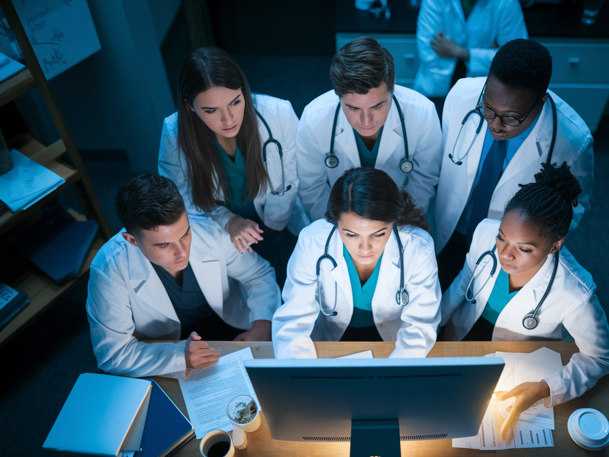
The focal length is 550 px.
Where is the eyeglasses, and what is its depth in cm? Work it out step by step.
Pixel: (505, 116)
Opposite edges: (480, 114), (529, 114)
Size in pixels = 529 − 480 = 49 px
True size ≈ 14.0 cm
Depth = focal length × true size / size in pixels = 550 × 14.0 / 49 = 157.1 cm
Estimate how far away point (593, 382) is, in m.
1.35
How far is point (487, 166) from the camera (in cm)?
180.9
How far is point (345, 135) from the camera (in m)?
1.81
